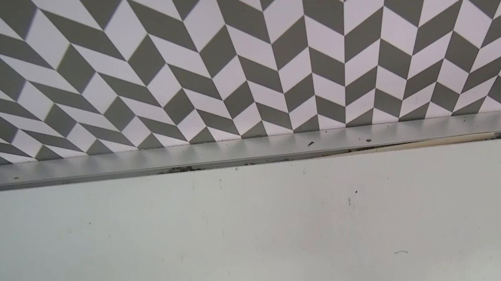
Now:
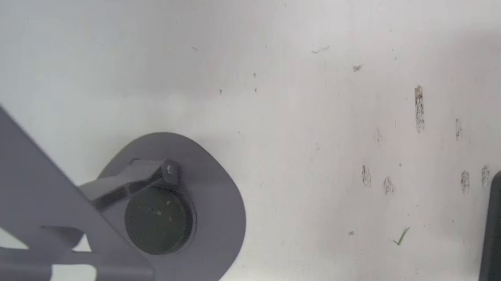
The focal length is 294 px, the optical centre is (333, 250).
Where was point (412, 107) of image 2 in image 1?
out of view
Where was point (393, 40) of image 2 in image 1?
out of view
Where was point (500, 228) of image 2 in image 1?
out of view
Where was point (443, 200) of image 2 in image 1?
out of view
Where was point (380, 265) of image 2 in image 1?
out of view
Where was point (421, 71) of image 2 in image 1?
out of view
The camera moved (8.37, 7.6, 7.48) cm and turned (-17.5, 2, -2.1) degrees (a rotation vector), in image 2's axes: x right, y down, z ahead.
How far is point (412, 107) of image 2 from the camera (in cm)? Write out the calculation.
Same point in image 1: out of view, so can't triangulate
Estimated depth ≈ 15.5 cm
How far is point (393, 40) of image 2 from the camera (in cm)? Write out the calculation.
Same point in image 1: out of view, so can't triangulate
Estimated depth ≈ 15.5 cm
